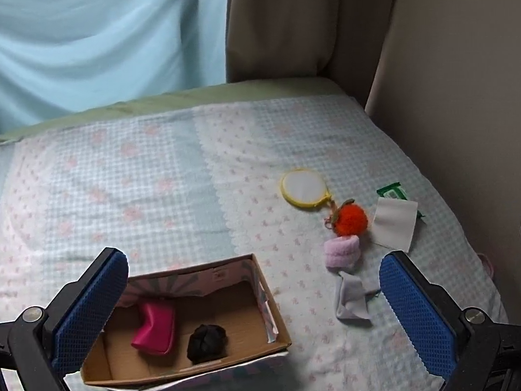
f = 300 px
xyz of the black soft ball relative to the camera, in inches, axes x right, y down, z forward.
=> [-3.0, 11.2, 16.3]
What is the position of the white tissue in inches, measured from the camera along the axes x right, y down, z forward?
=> [12.0, 5.4, 23.8]
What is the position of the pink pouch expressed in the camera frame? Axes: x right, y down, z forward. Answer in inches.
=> [-6.4, 10.3, 16.2]
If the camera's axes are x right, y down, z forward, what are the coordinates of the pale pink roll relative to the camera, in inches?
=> [6.4, 6.5, 21.3]
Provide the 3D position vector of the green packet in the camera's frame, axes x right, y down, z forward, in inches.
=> [12.8, 2.4, 26.2]
